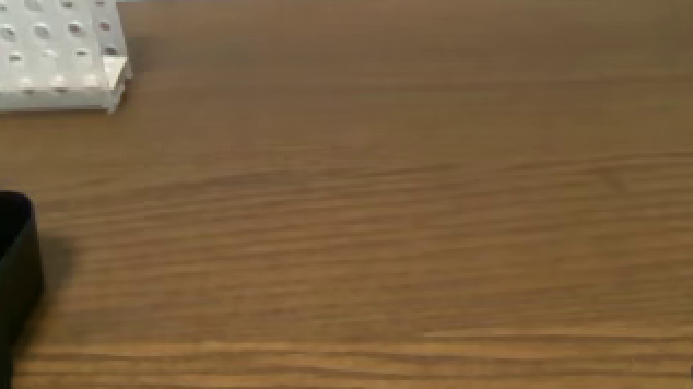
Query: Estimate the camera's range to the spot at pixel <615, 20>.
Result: 541 millimeters
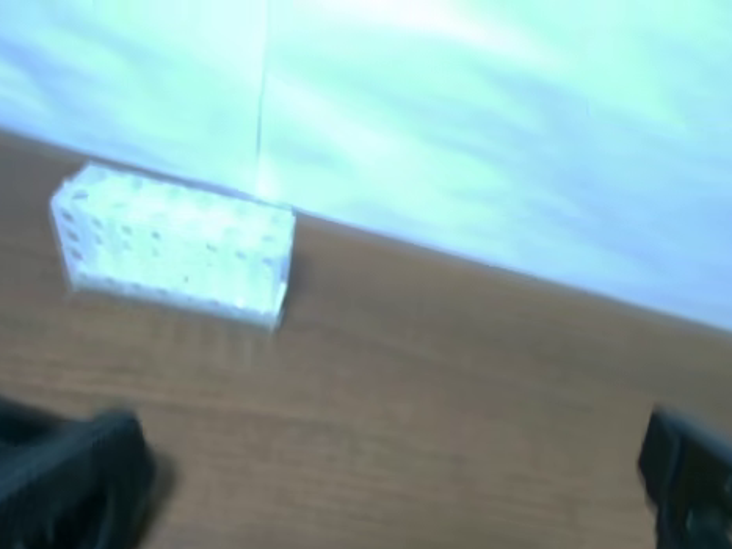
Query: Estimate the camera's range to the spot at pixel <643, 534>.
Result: 380 millimeters
